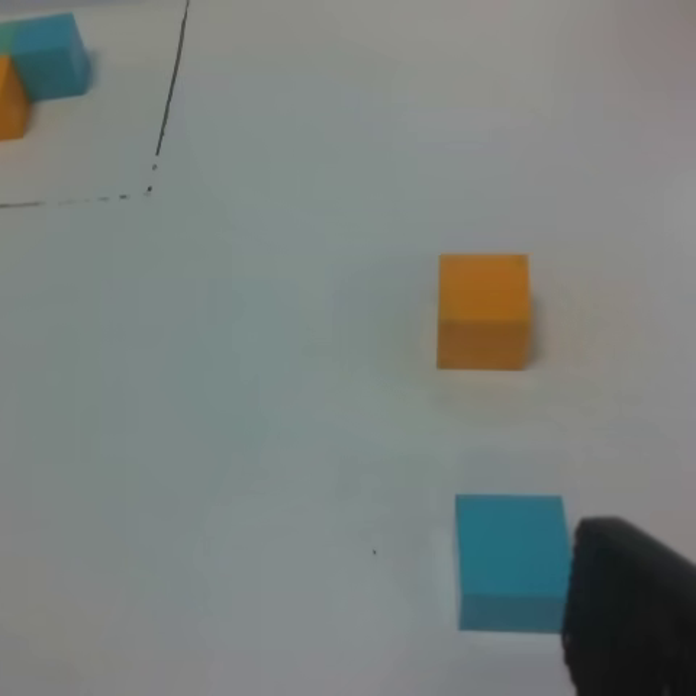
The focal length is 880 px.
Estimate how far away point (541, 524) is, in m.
0.322
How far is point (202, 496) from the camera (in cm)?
38.1
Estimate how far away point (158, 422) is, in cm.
40.8
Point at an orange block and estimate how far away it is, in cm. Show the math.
Pixel: (485, 296)
Edges: (484, 255), (484, 369)
Size in pixels = 369 − 255 = 114 px
Actual size ≈ 5.0 cm
Distance = focal length × actual size / size in pixels = 880 × 5.0 / 114 = 38.6 cm
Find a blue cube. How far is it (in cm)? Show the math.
Pixel: (514, 543)
Edges: (513, 496), (513, 631)
Size in pixels = 631 − 496 = 135 px
Actual size ≈ 4.9 cm
Distance = focal length × actual size / size in pixels = 880 × 4.9 / 135 = 31.9 cm
